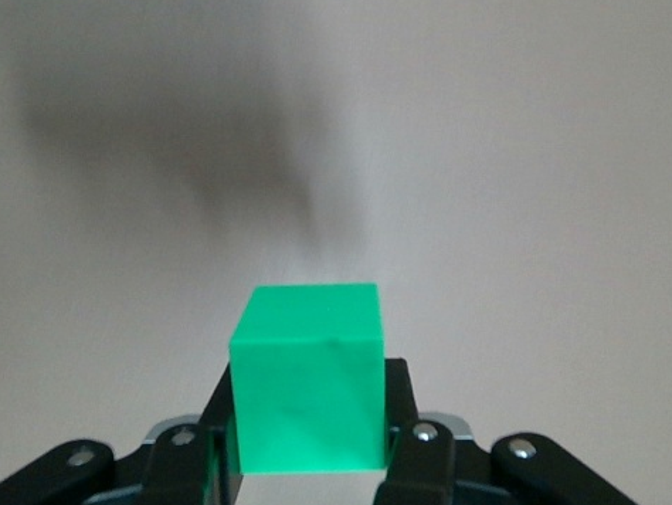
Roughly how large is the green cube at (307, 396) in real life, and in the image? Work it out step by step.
True span ≈ 4.8 cm
Edges: (305, 286), (310, 473)
Span in pixels = √((310 − 305)² + (473 − 286)²) = 187 px
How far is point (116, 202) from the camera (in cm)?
24.2
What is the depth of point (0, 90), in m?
0.231
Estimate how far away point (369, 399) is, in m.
0.122
